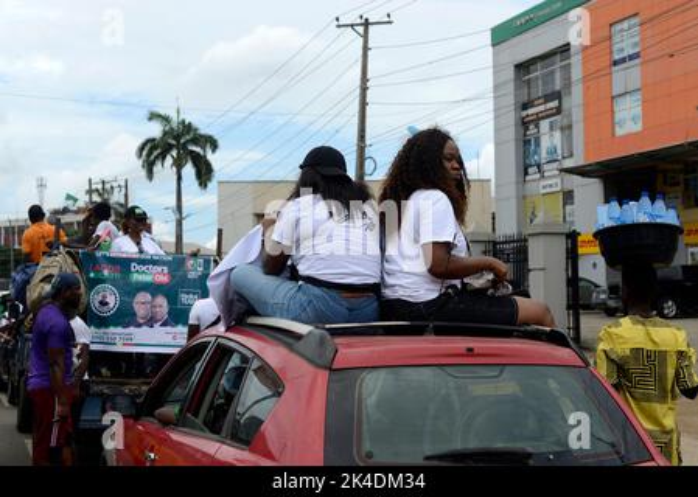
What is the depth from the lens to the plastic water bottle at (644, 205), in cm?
420.3
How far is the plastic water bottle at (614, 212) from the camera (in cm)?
435.2
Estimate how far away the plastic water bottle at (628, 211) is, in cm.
425.0
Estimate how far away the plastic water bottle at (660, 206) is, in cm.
418.4
